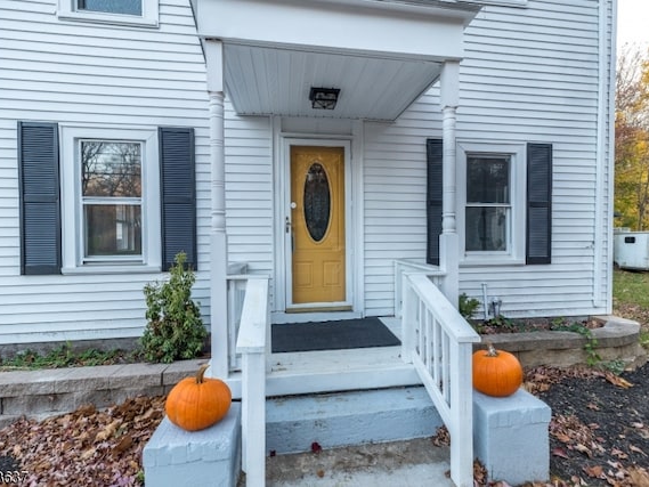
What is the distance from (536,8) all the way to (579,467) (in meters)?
4.58

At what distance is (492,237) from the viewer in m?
4.16

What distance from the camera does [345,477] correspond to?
195 centimetres

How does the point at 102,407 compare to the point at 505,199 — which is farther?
the point at 505,199

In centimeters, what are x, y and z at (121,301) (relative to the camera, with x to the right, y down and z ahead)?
(-198, 57, 351)

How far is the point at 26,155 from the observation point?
3.30 metres

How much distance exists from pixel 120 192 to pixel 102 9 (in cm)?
175

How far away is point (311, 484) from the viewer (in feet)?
6.25

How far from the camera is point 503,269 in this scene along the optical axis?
407cm

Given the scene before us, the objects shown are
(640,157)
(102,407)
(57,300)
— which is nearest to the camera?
(102,407)

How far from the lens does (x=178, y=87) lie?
3.56 metres

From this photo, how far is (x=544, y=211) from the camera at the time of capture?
406 cm

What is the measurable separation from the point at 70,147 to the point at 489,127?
435cm

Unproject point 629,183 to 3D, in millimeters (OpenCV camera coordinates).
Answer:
(10490, -2079, 12012)

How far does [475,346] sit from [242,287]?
2202 millimetres

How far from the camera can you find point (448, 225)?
8.68 feet

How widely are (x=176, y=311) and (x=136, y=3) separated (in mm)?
3013

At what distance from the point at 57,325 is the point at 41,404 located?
39.2 inches

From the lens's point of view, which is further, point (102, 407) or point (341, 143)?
point (341, 143)

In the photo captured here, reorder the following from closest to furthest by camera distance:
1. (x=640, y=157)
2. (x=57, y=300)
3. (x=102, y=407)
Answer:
(x=102, y=407) → (x=57, y=300) → (x=640, y=157)

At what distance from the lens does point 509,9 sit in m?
4.00

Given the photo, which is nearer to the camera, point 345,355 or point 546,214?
point 345,355

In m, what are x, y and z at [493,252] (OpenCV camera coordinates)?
(1.99, 0.11, 4.14)
